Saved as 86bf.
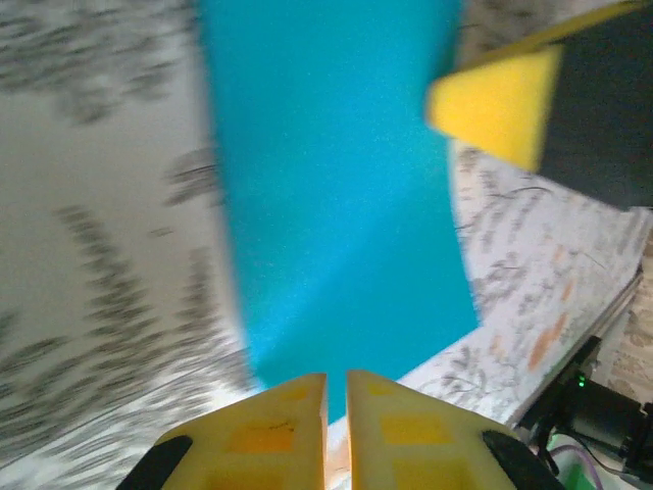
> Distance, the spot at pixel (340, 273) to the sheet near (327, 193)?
2.8 cm
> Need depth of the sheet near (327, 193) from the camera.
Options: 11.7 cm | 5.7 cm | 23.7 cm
11.7 cm
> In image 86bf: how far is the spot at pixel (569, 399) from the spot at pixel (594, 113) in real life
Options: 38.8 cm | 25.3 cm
38.8 cm
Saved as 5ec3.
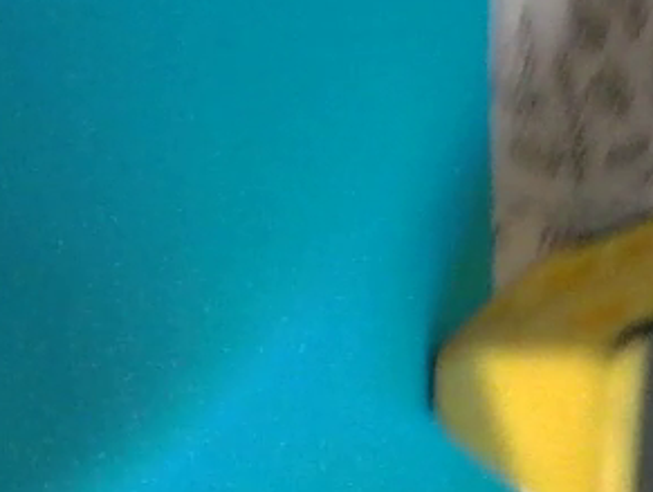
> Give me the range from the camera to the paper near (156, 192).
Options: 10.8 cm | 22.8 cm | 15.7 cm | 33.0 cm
10.8 cm
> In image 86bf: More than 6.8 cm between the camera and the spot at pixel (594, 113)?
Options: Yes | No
Yes
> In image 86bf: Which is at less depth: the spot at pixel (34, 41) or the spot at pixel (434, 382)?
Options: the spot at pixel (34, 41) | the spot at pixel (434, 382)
the spot at pixel (34, 41)
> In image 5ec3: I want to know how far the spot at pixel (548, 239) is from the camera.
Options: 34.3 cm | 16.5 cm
16.5 cm
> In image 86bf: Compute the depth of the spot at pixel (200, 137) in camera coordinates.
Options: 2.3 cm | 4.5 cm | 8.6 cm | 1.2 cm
8.6 cm
